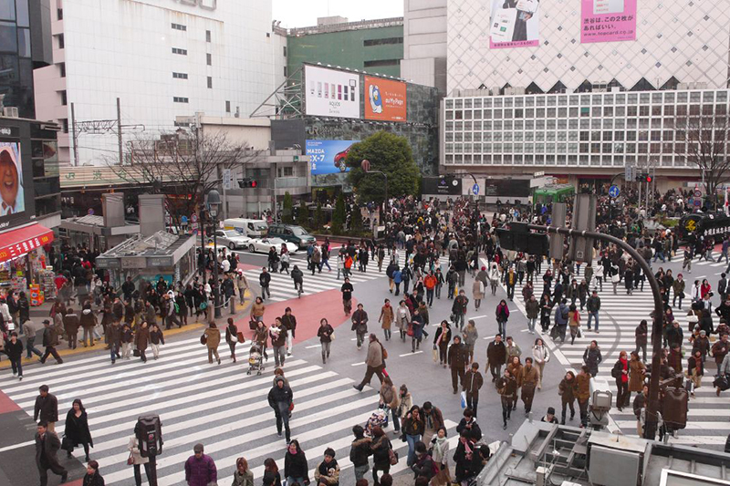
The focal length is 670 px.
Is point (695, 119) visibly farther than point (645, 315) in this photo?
Yes

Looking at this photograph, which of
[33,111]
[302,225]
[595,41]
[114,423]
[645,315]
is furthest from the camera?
[595,41]

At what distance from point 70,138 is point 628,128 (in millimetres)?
57818

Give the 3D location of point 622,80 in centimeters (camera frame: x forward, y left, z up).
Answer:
(7862, -3004, 1893)

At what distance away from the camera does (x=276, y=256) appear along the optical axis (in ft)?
107

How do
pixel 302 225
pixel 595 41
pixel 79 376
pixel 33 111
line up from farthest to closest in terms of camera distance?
1. pixel 595 41
2. pixel 302 225
3. pixel 33 111
4. pixel 79 376

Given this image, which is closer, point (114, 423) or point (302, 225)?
point (114, 423)

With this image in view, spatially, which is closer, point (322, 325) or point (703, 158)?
point (322, 325)

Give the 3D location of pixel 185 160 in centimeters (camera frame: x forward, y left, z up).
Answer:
(4644, 1234, 572)

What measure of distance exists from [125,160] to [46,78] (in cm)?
1454

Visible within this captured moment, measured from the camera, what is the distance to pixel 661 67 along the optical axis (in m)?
76.8

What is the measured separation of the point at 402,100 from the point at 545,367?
62.4m

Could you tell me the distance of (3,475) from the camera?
40.2ft

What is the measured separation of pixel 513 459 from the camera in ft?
27.7

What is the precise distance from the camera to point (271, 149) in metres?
55.4

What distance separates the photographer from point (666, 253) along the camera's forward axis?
34781mm

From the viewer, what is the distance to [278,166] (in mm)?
54844

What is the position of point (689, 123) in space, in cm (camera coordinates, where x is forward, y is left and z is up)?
(6231, -2996, 1104)

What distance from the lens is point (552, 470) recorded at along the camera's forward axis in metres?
8.09

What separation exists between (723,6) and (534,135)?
23545 millimetres

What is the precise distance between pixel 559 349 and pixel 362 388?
22.5ft

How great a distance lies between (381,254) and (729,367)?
1878cm

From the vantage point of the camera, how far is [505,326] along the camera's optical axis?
74.2ft
